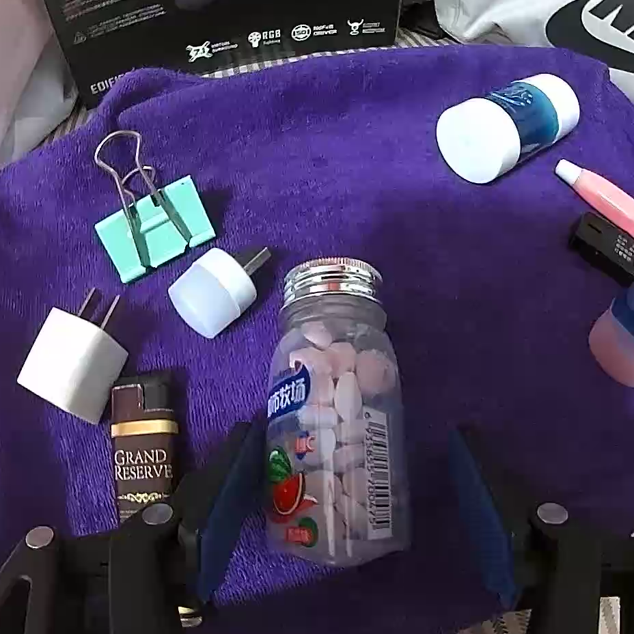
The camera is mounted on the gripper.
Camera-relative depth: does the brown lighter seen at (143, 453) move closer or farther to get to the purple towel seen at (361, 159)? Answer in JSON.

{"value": "farther"}

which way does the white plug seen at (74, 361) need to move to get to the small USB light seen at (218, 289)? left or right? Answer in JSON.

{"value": "right"}

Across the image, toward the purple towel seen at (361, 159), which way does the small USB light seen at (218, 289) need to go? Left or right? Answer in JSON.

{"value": "right"}

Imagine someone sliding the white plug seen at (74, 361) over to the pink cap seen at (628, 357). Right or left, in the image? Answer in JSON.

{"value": "right"}

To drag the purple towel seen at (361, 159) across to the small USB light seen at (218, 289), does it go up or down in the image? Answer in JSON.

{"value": "down"}

